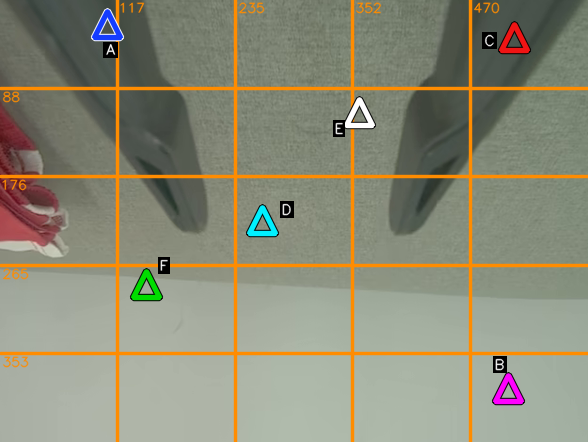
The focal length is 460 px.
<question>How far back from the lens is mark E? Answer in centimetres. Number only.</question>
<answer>25.4</answer>
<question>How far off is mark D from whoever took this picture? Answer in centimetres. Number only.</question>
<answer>35.7</answer>
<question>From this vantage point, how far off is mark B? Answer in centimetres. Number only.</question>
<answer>57.3</answer>
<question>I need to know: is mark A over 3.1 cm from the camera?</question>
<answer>yes</answer>
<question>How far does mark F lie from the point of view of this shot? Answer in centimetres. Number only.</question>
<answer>70.0</answer>
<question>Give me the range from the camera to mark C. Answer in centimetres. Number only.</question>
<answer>6.1</answer>
